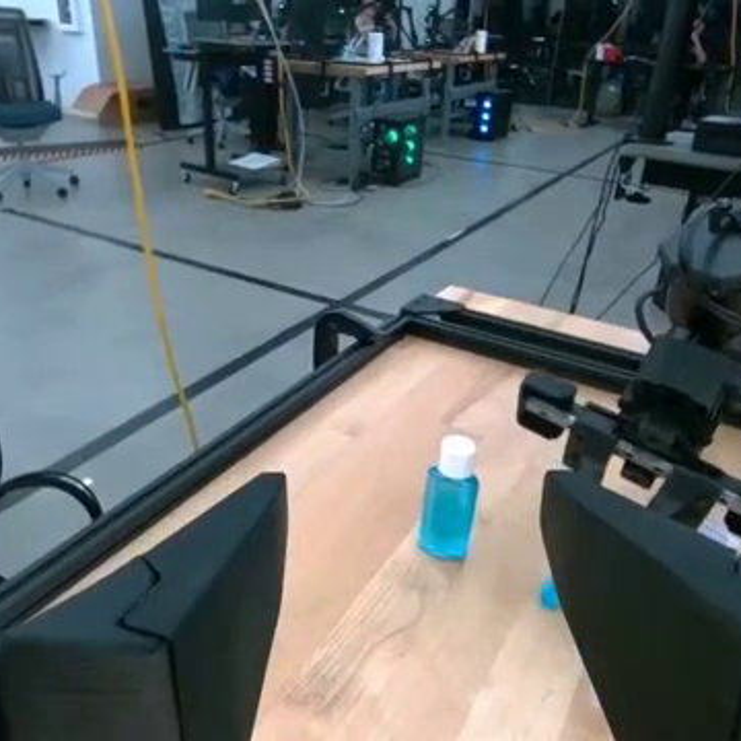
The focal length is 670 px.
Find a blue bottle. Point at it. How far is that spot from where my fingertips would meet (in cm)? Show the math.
Where the fingertips would meet: at (410, 493), depth: about 11.0 cm
Blue bottle: at (451, 480), depth: about 43.7 cm
Ahead = object depth - fingertip depth = 43.7 - 11.0 = 32.7 cm
Right of the fingertips: about 5.7 cm
Down from the fingertips: about 4.9 cm
Straight-line distance = sqrt(ahead^2 + right^2 + down^2) = sqrt(32.7^2 + 5.7^2 + 4.9^2) = 33.6 cm
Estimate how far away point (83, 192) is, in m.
4.691
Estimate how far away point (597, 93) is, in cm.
612.1
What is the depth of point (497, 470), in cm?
56.4
